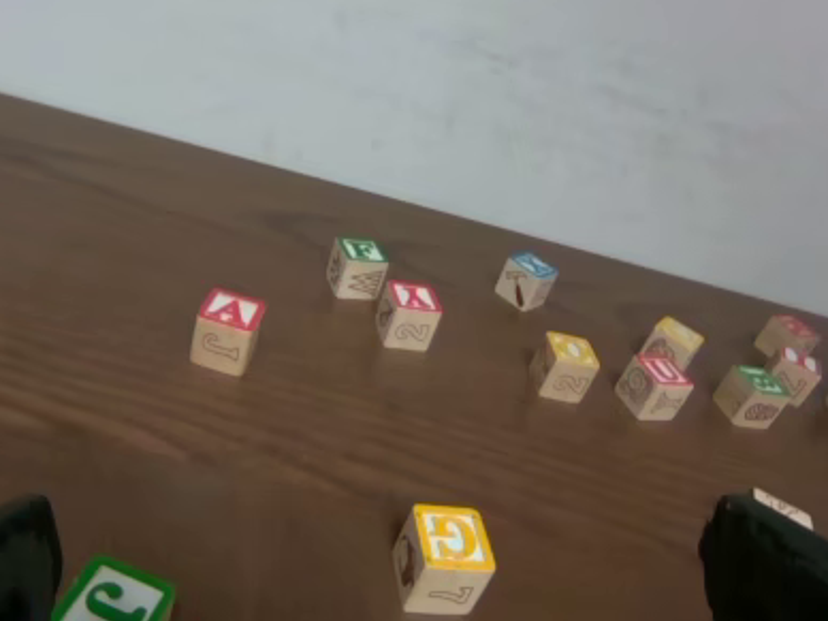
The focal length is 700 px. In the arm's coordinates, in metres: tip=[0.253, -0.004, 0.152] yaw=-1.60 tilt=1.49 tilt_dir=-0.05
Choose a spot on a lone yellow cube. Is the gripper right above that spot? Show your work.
Lone yellow cube: at (449, 558)
Spot straight below the gripper: below the image
Error right in the image ≈ 0.073 m
Error up in the image ≈ 0.114 m
Image right, in the arm's axes = (cos(yaw), sin(yaw)) = (cos(-1.60), sin(-1.60)) = (-0.029, -1.000)
Image up, in the arm's axes = (-sin(yaw), cos(yaw)) = (1.000, -0.029)
Move = error right × image right + error up × image up = 0.073 × (-0.029, -1.000) + 0.114 × (1.000, -0.029) = (0.112, -0.076) m
New position = tip + move = (0.253, -0.004) + (0.112, -0.076) = (0.365, -0.080) m
Length of the move = √(0.112² + (-0.076)²) = 0.135 m
Lined up (within 0.02 m)? 0.135 ≥ 0.02, so no
